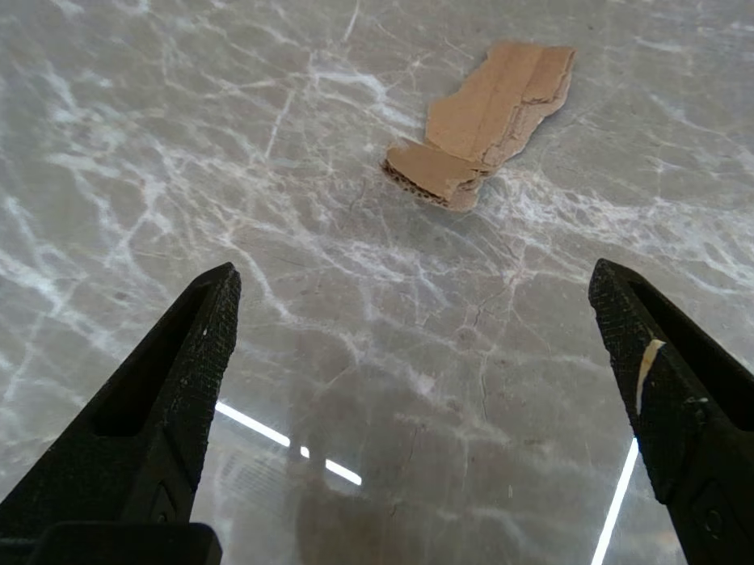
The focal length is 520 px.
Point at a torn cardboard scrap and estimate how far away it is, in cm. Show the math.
Location: (484, 120)
Edges: (457, 91), (522, 148)
Apparent span = sqrt((522 - 457)^2 + (148 - 91)^2) = 86 px
Real span: about 3.3 cm
Depth = focal length * real span / apparent span = 520 * 3.3 / 86 = 20.0 cm
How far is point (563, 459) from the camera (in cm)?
15.4
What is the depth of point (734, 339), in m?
0.16
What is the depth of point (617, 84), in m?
0.20
